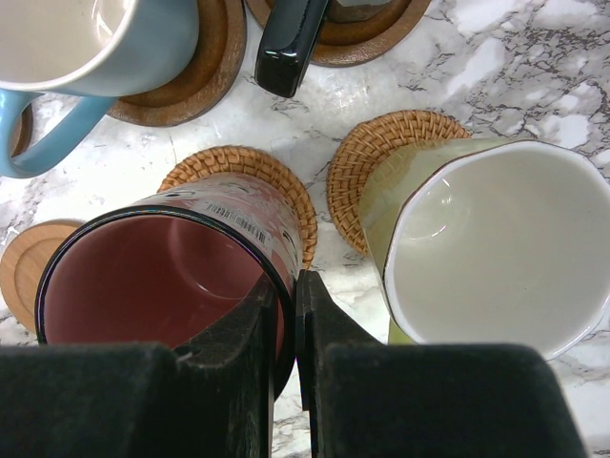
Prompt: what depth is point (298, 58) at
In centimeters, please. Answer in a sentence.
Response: Point (298, 58) sits 11.8 cm from the camera.

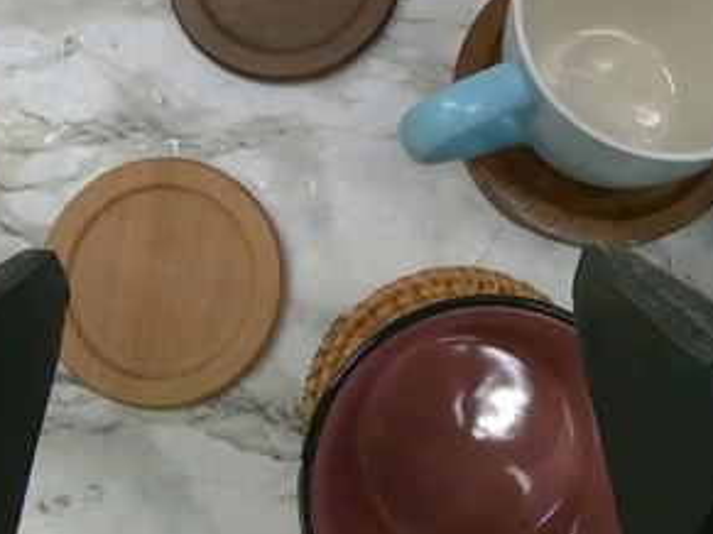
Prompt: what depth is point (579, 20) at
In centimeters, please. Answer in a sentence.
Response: Point (579, 20) sits 33.7 cm from the camera.

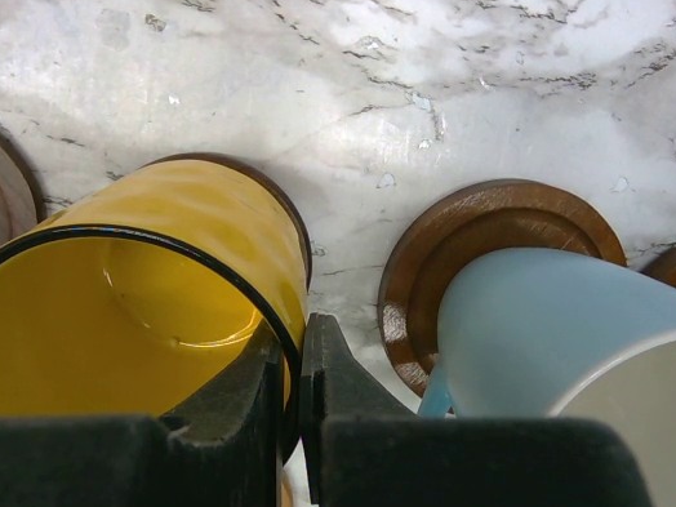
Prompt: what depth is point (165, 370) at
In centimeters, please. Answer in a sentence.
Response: Point (165, 370) sits 18.2 cm from the camera.

